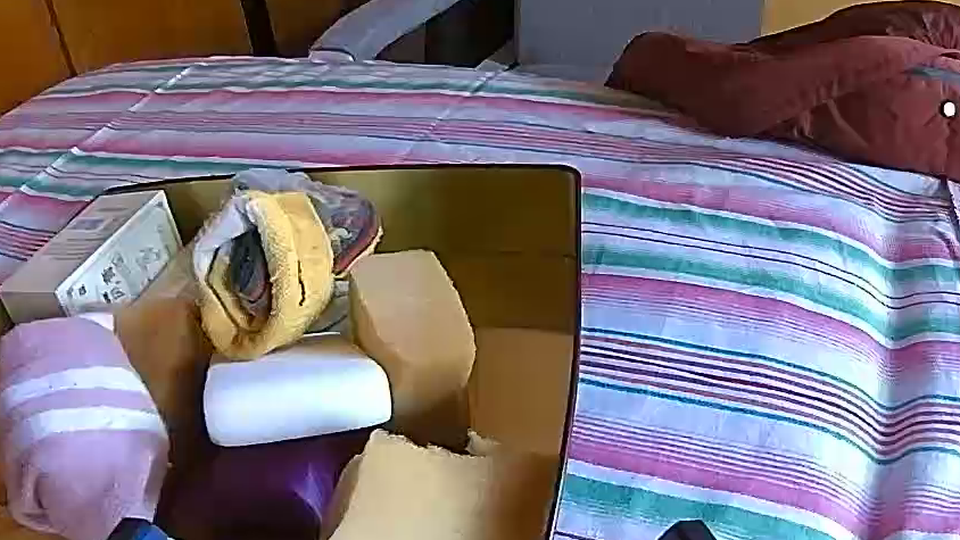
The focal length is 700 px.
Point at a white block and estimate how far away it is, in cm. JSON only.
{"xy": [297, 403], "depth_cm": 21.1}
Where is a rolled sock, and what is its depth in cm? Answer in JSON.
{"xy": [261, 270], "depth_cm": 24.0}
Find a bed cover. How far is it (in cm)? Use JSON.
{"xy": [926, 423], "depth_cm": 23.2}
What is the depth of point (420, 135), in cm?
46.3
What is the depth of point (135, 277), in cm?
34.3
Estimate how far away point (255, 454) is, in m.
0.216
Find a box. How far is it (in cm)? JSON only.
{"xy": [107, 252], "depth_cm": 32.2}
